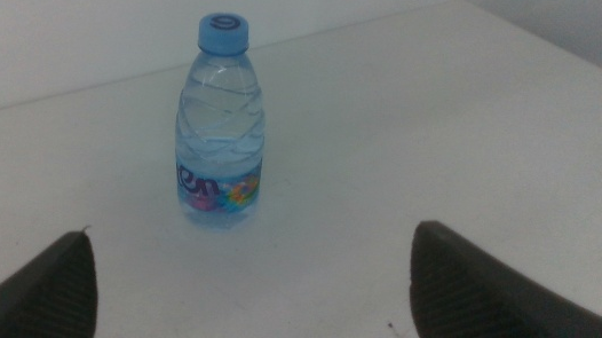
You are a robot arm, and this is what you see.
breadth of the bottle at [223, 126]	6.4 cm.
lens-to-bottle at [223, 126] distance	33.2 cm.
